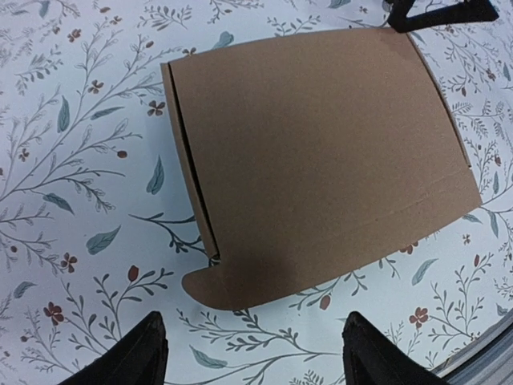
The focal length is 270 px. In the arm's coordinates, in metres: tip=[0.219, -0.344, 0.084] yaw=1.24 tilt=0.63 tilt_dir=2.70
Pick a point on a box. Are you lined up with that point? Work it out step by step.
Box: pixel (325, 160)
Spot straight below the gripper: (247, 301)
Error right in the image: about 0.045 m
Error up in the image: about 0.079 m
Image right, in the arm's axes = (cos(yaw), sin(yaw)) = (cos(1.24), sin(1.24)) = (0.325, 0.946)
Image up, in the arm's axes = (-sin(yaw), cos(yaw)) = (-0.946, 0.325)
Move = error right * image right + error up * image up = 0.045 * (0.325, 0.946) + 0.079 * (-0.946, 0.325) = (-0.060, 0.068) m
New position = tip + move = (0.219, -0.344) + (-0.060, 0.068) = (0.159, -0.276) m
Distance to move = sqrt((-0.060)^2 + 0.068^2) = 0.091 m
Lined up (within 0.02 m)? 0.091 >= 0.02, so no
